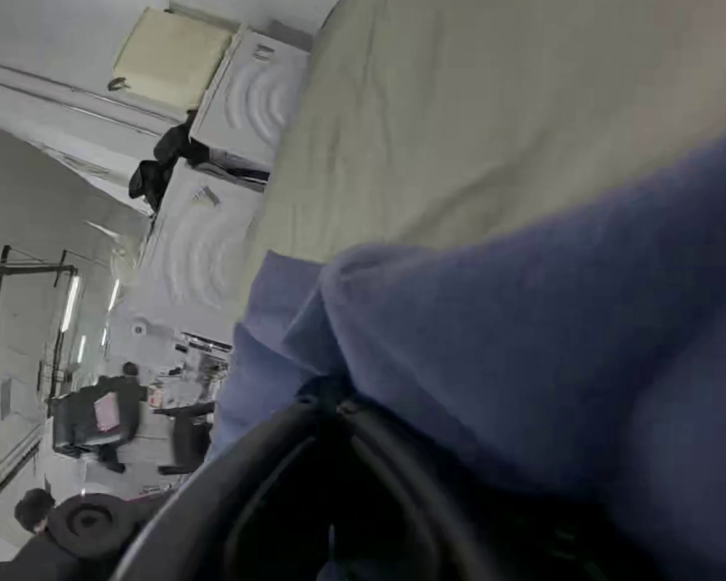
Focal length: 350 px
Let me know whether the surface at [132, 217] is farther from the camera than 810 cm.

No.

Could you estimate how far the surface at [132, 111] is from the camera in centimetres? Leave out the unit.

164

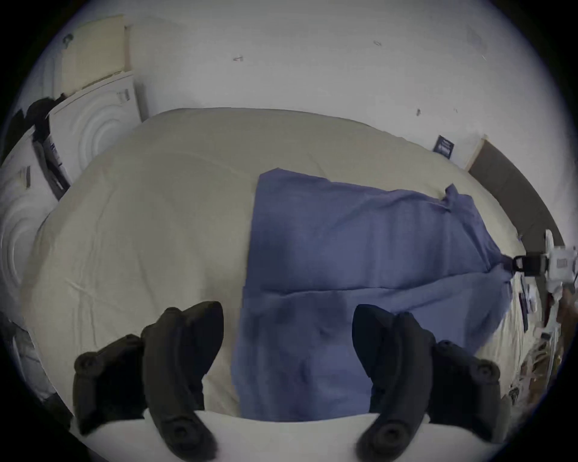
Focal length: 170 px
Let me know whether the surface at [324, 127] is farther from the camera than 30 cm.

Yes.

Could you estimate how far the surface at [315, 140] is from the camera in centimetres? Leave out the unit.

41

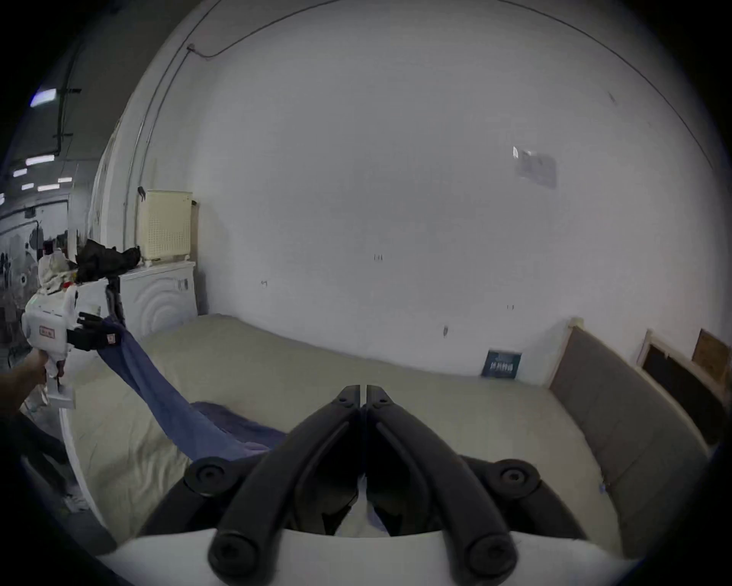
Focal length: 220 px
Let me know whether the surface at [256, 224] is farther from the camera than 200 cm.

No.

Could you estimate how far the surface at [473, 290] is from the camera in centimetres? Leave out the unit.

84

